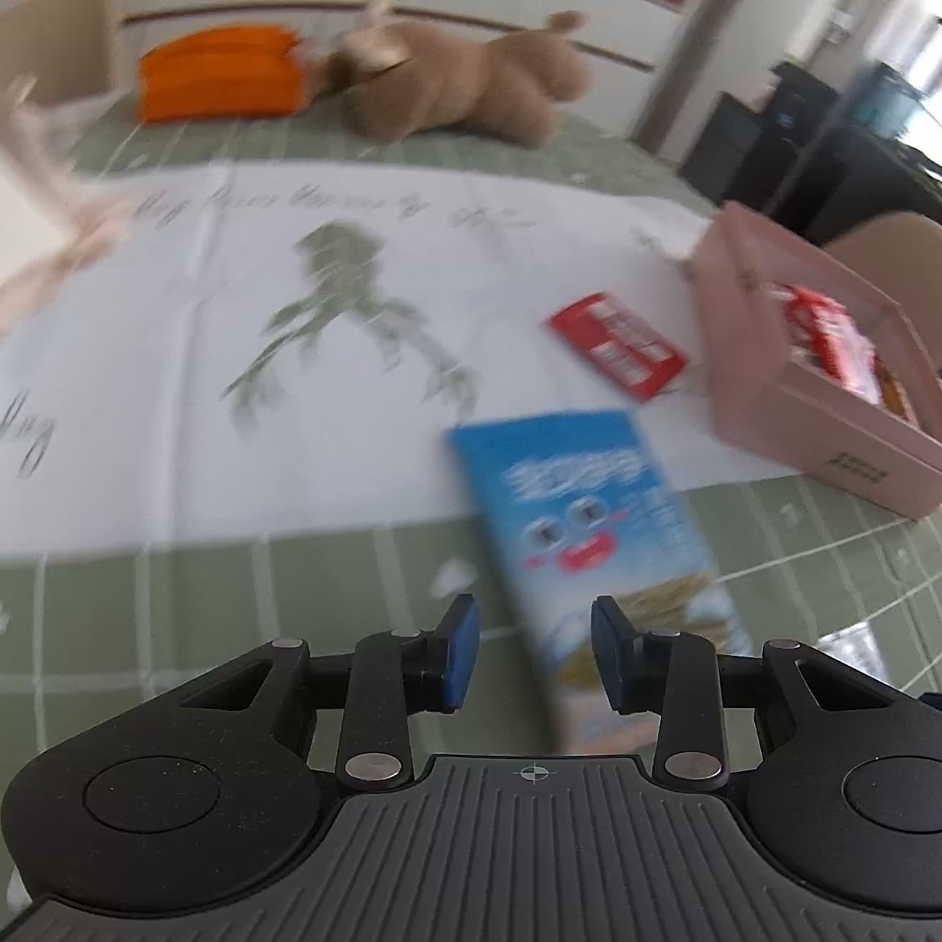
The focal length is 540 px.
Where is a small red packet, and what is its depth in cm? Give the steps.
Pixel: (614, 344)
Endpoints: (570, 304), (668, 385)
Span in the image = sqrt((668 - 570)^2 + (385 - 304)^2) = 127 px
Physical span: about 7.5 cm
Depth = focal length * physical span / span in the image = 540 * 7.5 / 127 = 31.9 cm
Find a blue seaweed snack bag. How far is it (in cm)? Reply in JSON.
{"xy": [589, 522], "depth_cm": 21.9}
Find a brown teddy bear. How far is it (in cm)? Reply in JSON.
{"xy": [457, 73], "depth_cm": 35.9}
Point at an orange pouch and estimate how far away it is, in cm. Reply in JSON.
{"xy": [218, 69], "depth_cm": 29.7}
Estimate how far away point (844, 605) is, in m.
0.26
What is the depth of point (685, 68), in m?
2.34
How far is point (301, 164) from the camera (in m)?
0.33
